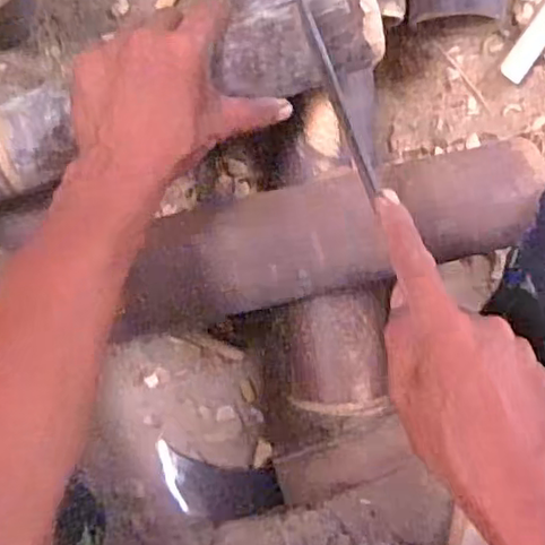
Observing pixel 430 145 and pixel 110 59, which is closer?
pixel 110 59

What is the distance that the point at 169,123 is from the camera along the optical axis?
0.418m

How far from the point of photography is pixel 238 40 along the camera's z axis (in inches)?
17.45

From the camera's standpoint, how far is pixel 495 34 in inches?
22.96

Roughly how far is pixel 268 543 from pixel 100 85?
399mm

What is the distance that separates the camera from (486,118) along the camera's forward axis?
597 mm

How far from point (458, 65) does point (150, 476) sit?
430 millimetres

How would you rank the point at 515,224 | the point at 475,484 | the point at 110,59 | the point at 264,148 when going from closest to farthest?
the point at 475,484 → the point at 110,59 → the point at 515,224 → the point at 264,148

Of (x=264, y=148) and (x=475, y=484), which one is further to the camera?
(x=264, y=148)

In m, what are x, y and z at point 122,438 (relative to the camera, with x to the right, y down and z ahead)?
(-0.121, 0.132, 0.581)

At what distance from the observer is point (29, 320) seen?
35.0 cm

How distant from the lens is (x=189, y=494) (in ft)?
1.941

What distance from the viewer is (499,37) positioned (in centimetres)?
58.4

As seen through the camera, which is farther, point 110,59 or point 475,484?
point 110,59

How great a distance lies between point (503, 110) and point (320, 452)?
0.331 metres

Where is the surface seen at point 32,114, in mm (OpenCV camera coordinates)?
(-158, -105, 451)

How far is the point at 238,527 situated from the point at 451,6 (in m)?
0.450

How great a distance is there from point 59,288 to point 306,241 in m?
0.184

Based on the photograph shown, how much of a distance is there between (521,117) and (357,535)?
1.258 ft

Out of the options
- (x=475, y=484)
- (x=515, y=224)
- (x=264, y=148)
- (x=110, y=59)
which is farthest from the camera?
(x=264, y=148)

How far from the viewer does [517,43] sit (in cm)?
58.4

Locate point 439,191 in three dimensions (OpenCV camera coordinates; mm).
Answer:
(117, -58, 486)

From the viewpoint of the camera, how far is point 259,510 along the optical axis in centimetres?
60.1
